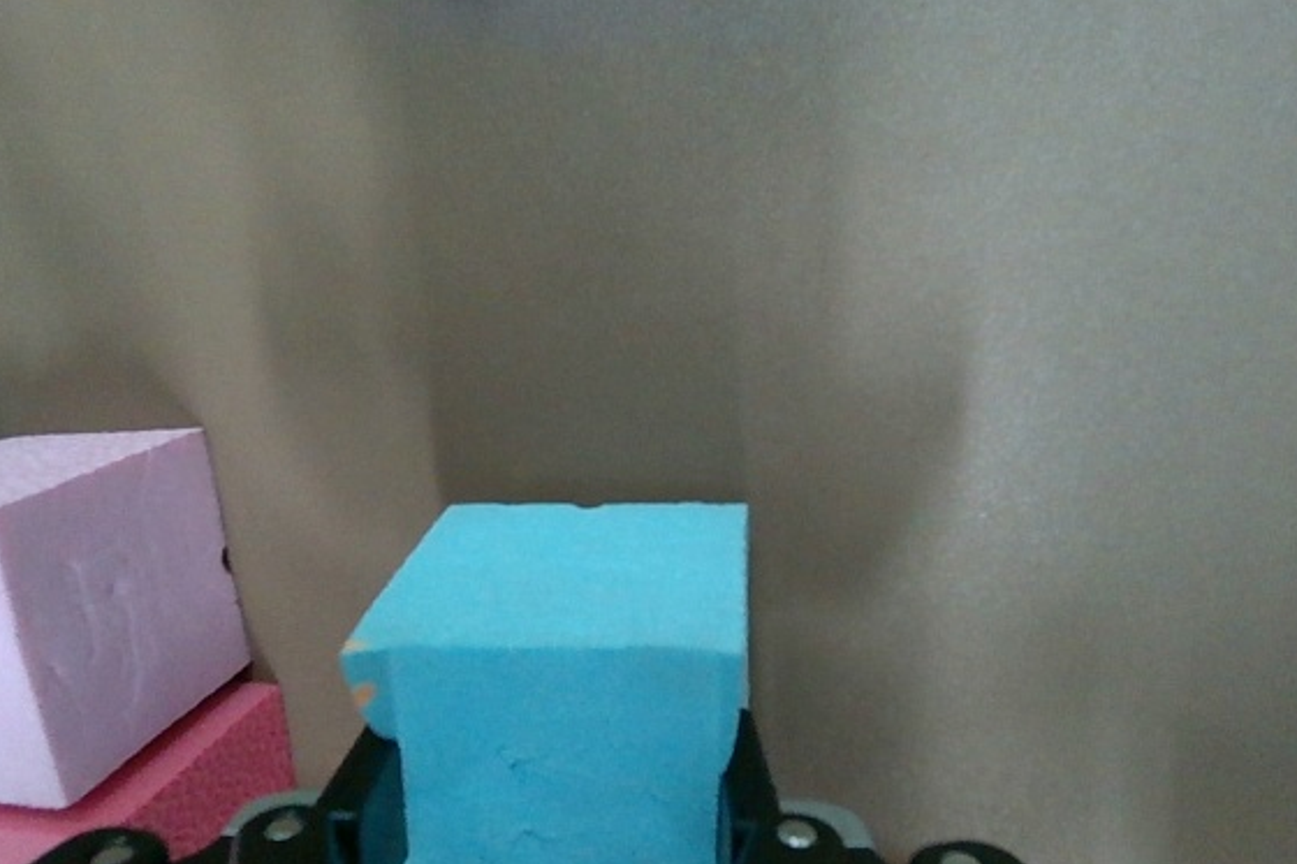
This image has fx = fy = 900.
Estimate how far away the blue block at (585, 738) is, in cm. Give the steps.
Real size ≈ 5.0 cm
Edges: (399, 738), (733, 738)
Size in the image = 733 - 399 = 334 px
Depth = focal length · real size / size in the image = 900 · 5.0 / 334 = 13.5 cm
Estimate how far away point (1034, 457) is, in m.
0.17
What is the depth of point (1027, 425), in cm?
16.7
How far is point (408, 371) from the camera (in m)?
0.20
